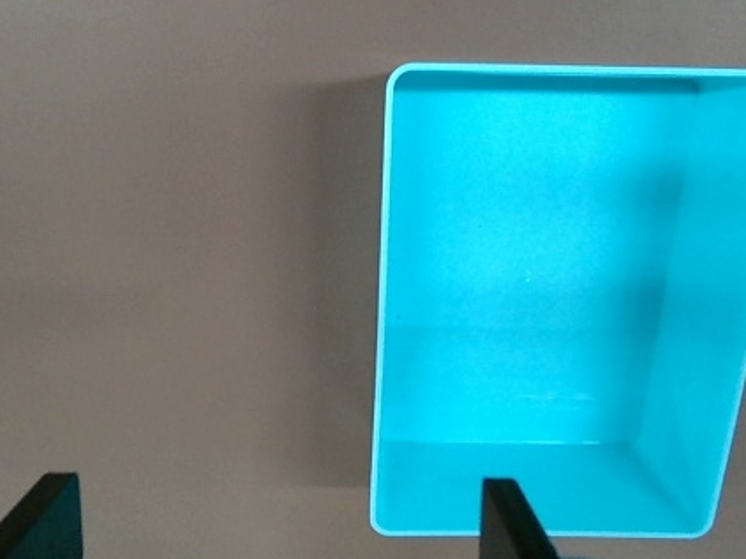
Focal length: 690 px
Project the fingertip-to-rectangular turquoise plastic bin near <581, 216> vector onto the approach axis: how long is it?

346 mm

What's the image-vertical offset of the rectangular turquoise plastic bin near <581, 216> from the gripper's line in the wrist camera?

up: 41 mm

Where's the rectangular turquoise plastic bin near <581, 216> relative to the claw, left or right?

right

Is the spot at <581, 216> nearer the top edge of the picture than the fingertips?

yes

